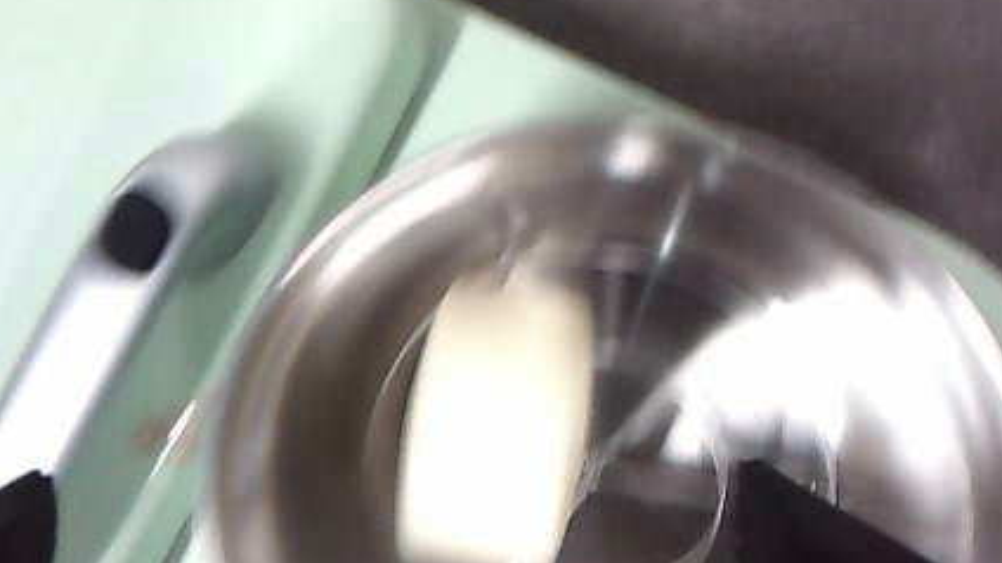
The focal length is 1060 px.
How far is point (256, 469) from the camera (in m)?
0.22
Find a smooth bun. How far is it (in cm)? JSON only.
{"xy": [490, 419], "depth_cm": 21.1}
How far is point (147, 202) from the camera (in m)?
0.23
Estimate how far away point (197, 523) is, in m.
0.30
